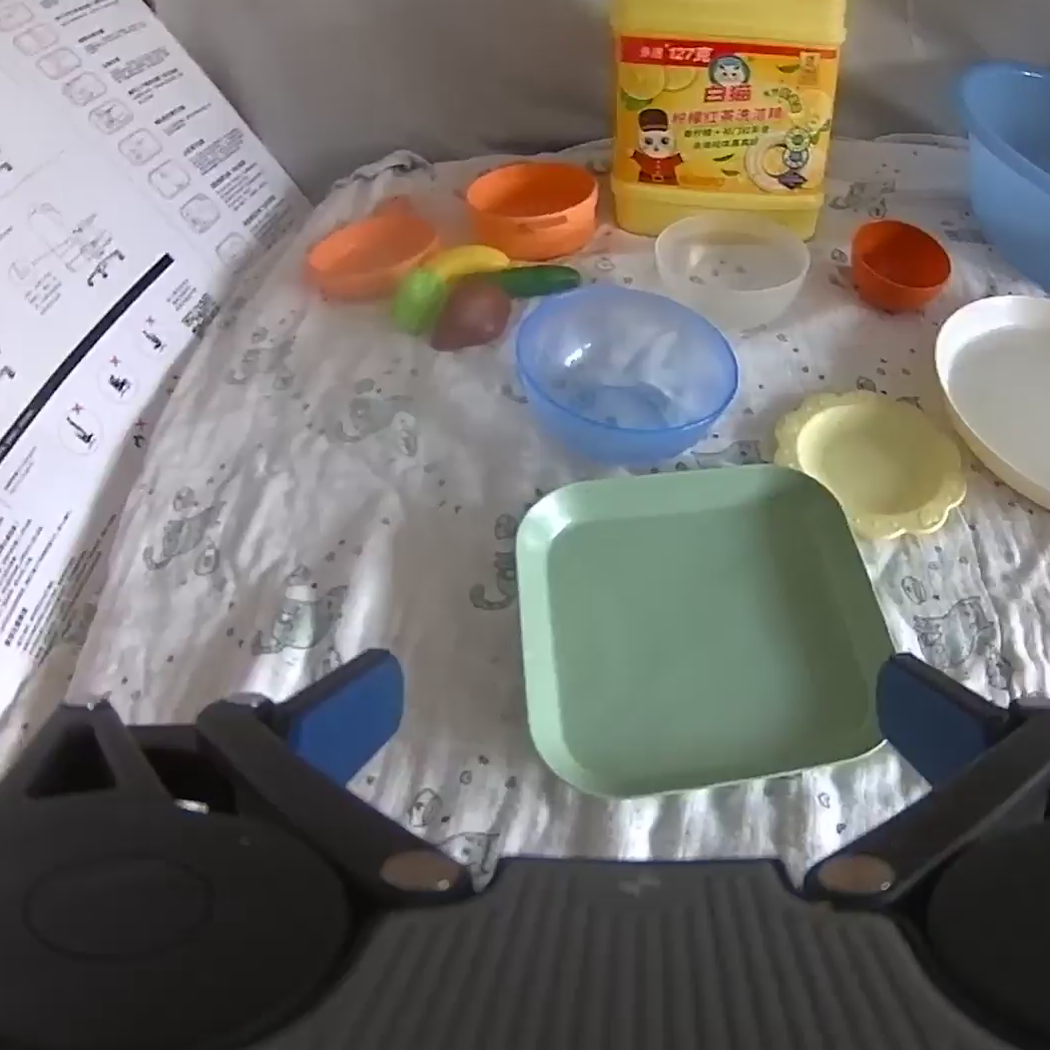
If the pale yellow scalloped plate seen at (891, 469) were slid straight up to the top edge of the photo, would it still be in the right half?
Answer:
yes
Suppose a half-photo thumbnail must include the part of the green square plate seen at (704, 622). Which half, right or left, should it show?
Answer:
right
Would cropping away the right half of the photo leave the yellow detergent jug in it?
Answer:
no
